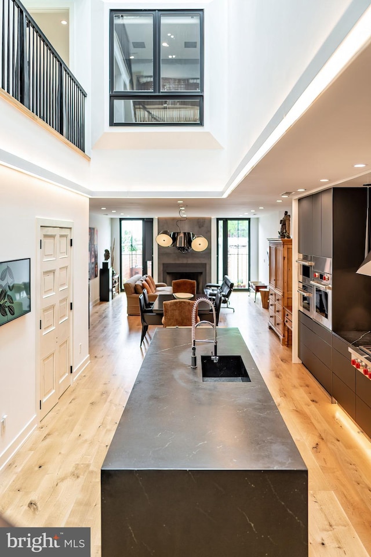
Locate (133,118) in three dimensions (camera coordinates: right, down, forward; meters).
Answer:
(-0.78, -2.40, 5.64)

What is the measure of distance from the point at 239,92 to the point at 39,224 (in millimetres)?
2765

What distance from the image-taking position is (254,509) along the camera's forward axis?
1.67m

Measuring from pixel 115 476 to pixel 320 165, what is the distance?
276 cm

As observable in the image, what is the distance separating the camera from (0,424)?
305 cm

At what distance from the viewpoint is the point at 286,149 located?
2604 mm

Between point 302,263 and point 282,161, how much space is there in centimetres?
265

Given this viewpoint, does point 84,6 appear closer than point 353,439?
No

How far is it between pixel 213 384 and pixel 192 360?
41cm

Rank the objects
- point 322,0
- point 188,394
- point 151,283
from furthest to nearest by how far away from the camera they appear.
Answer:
point 151,283, point 188,394, point 322,0

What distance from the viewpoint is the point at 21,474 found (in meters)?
3.01

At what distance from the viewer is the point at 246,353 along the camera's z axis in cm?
335

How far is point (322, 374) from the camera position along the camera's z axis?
473cm

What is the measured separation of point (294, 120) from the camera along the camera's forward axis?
202cm

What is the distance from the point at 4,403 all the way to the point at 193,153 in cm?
432

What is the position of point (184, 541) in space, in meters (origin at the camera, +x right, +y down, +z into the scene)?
(-0.01, 1.18, 1.68)

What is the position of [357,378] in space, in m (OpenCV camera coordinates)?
(1.66, 0.96, 3.63)

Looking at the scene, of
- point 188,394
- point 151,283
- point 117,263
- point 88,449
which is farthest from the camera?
point 117,263

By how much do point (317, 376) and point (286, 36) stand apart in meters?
3.95

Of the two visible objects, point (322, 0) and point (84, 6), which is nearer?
point (322, 0)

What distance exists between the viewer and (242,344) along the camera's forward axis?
365 centimetres

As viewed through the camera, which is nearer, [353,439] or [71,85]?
[353,439]

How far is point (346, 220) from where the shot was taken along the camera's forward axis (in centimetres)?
429
